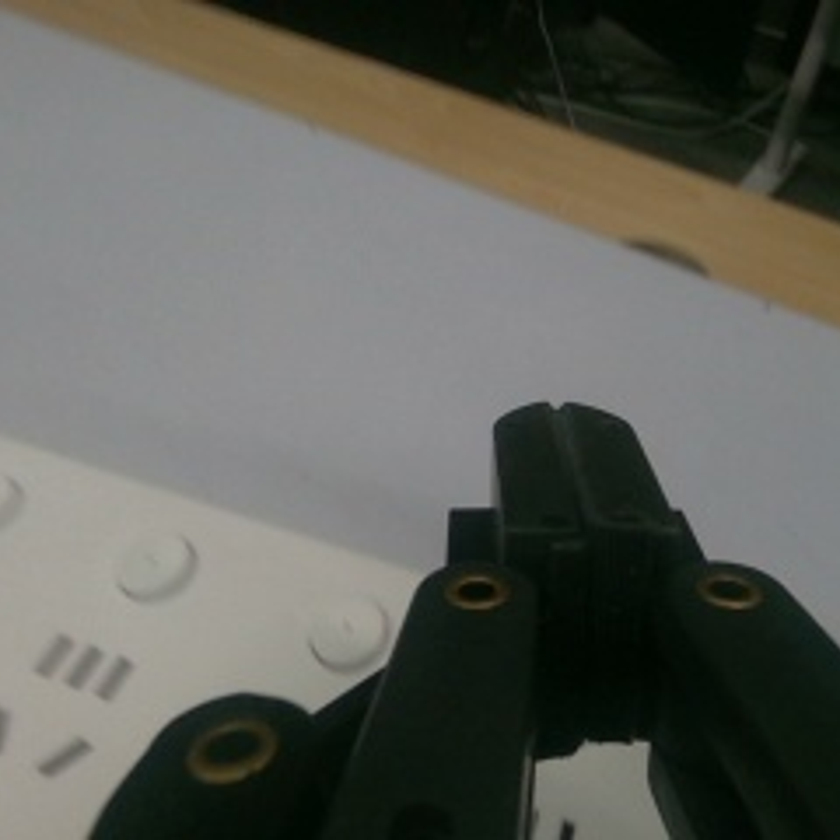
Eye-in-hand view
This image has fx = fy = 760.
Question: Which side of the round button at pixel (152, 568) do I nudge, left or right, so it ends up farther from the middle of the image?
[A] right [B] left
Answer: A

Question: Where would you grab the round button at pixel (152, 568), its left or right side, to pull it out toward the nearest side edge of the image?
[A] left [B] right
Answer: A

